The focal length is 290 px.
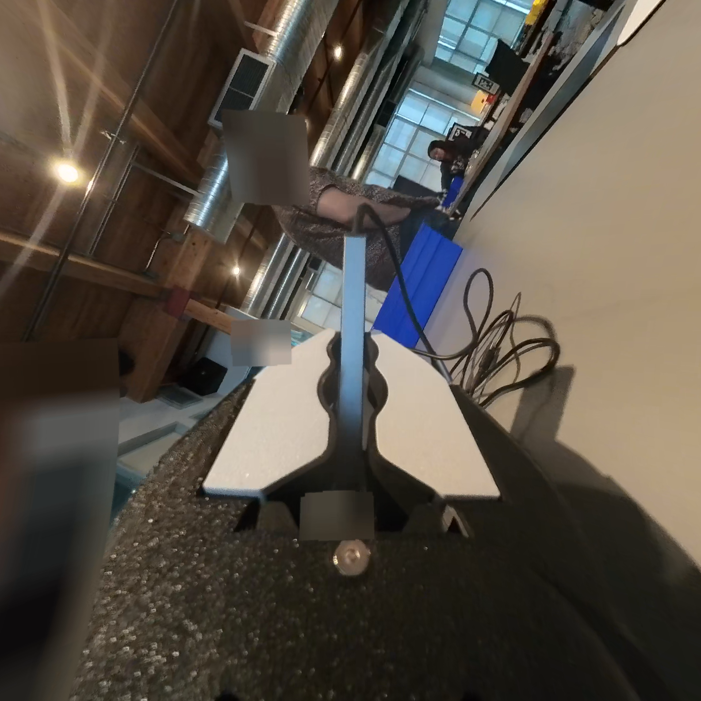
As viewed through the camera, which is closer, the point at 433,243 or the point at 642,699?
the point at 642,699

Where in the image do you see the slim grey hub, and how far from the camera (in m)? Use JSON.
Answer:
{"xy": [352, 295], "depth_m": 0.118}

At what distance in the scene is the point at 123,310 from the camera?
3.204 metres

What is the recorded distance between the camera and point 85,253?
2.596m

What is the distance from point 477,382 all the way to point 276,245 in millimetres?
5223

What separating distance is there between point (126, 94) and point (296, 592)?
305.6cm

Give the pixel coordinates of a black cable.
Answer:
[408,306]

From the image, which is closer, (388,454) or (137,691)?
(137,691)

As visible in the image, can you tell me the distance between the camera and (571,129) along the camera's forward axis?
0.316 m

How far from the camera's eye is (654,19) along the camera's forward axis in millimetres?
246

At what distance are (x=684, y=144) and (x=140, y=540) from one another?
0.855 ft

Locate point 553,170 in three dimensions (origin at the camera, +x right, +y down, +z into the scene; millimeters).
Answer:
(213, -189, 308)

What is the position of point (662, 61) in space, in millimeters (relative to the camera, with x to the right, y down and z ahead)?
(213, -197, 201)

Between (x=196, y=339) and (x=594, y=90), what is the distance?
15.554ft

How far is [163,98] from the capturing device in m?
2.618

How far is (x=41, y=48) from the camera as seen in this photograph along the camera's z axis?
174.1 centimetres

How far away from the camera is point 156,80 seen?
8.180 ft

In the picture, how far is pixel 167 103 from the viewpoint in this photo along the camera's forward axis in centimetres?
267.9

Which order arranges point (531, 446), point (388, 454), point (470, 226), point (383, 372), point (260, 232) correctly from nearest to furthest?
1. point (388, 454)
2. point (383, 372)
3. point (531, 446)
4. point (470, 226)
5. point (260, 232)
